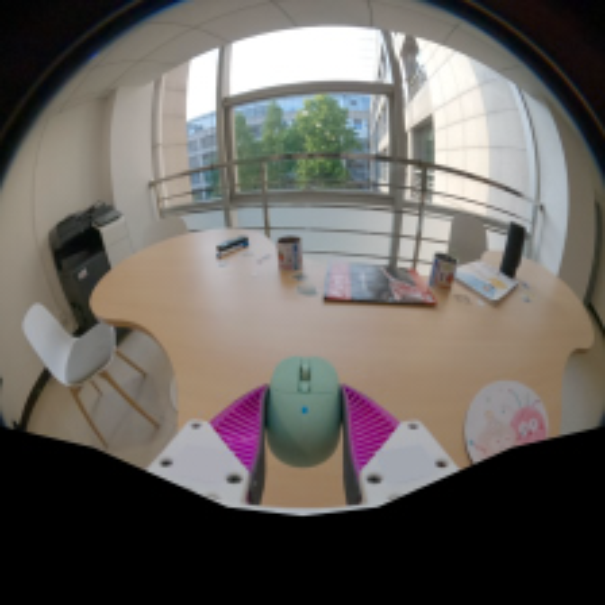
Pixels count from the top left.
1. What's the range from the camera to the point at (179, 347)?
0.430 metres
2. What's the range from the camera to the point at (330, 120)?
1.494 metres
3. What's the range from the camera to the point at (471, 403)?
0.279 metres
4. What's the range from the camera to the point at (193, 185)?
2.103 metres
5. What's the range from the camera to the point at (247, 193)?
2.016 metres
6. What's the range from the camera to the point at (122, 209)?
1.664 metres
